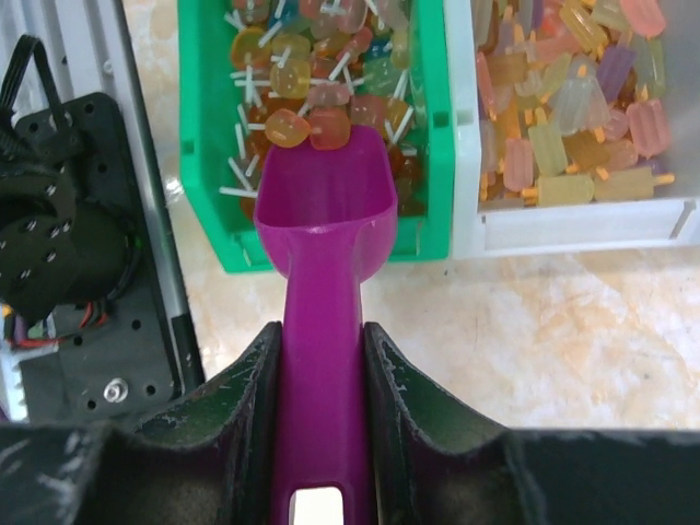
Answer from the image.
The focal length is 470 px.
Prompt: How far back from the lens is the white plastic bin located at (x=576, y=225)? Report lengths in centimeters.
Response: 22.5

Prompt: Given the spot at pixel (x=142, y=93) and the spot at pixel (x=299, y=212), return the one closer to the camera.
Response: spot at pixel (x=299, y=212)

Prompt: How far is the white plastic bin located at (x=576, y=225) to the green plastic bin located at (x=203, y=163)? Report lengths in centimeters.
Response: 17.7

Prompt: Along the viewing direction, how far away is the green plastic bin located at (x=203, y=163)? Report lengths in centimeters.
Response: 21.8

